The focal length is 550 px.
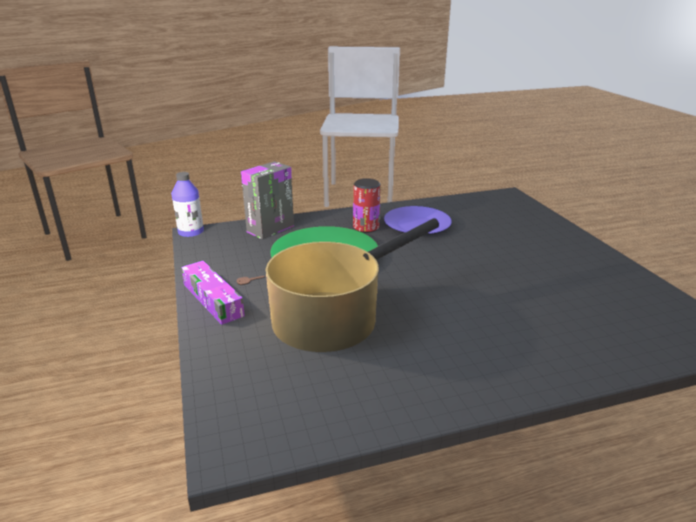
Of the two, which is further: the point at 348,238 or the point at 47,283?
the point at 47,283

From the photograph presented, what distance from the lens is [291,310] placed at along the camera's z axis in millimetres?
916

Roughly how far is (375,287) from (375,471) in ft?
2.71

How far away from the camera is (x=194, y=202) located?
1.32 metres

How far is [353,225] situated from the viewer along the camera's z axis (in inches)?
54.39

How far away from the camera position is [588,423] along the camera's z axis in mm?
1732

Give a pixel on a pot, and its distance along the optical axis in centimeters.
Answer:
(327, 277), 109.6 centimeters

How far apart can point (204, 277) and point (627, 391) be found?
2.556 feet

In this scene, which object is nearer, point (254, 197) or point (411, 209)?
point (254, 197)

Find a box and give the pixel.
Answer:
(268, 199)

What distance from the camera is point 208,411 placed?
0.82 m

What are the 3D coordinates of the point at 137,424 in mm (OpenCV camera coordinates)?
(-664, 515, 1728)

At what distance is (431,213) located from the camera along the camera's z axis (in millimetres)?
1442

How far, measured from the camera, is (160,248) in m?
2.80

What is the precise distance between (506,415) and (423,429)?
13.0 cm

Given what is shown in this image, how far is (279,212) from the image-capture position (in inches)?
52.95

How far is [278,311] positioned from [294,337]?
2.07 inches

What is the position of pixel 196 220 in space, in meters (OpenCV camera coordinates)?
(-0.371, -0.099, 1.338)

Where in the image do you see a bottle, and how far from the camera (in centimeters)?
[187, 206], 131.1 centimeters

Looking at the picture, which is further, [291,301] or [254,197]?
[254,197]
